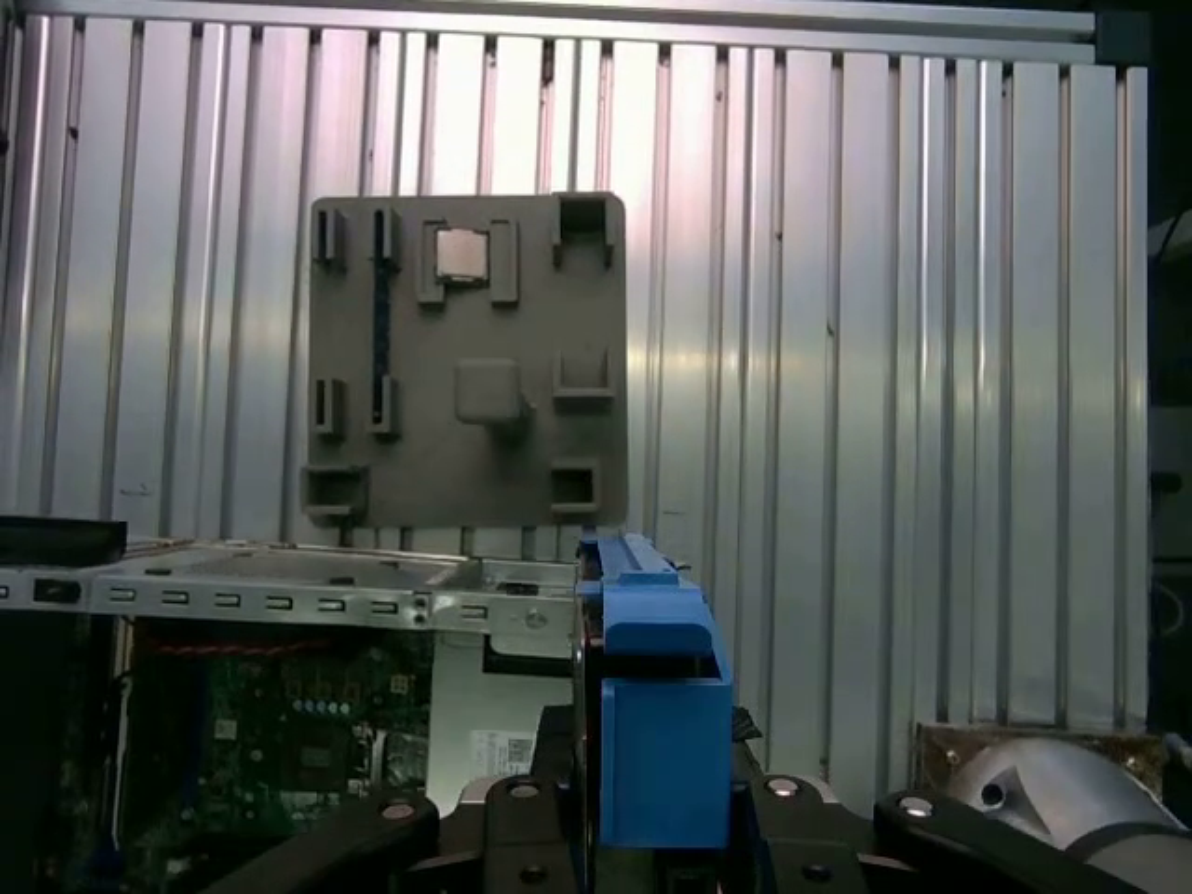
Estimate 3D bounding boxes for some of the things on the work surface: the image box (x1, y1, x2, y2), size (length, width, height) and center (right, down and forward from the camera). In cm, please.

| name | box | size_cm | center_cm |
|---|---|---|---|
| gray plastic fixture board | [304, 194, 628, 527] | [21.5, 20.5, 14.7] | [-8.1, -6.2, 42.0] |

